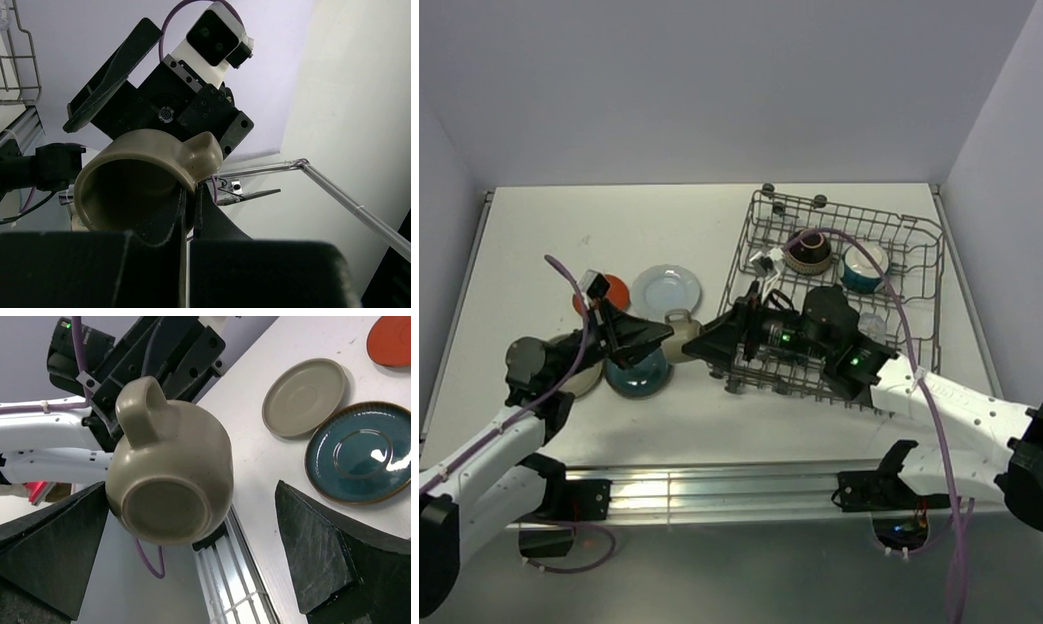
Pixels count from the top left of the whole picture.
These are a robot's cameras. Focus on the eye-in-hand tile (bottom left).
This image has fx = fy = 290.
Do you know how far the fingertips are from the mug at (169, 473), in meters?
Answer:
About 0.033 meters straight-line.
